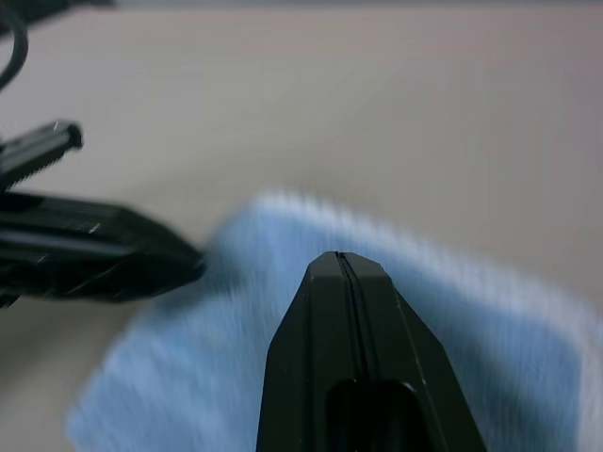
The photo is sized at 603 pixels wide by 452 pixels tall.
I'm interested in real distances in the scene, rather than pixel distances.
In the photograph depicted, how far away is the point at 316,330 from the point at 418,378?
0.058ft

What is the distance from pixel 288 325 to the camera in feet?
0.23

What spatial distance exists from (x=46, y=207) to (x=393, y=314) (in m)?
0.13

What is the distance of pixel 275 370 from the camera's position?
61mm

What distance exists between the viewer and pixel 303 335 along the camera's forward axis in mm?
64

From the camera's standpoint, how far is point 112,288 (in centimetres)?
13.5

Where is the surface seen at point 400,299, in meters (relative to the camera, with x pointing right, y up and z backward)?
(0.020, -0.014, -0.071)

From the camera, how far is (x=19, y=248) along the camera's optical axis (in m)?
0.12

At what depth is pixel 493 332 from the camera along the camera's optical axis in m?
0.11

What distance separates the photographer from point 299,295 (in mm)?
76

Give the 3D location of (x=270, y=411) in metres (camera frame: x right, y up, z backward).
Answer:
(-0.004, -0.028, -0.056)

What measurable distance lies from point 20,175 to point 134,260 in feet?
0.18

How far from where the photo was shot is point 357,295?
7.1 cm

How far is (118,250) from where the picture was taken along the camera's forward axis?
12.7 cm

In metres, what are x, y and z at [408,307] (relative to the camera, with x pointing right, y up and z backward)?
(0.021, -0.015, -0.070)
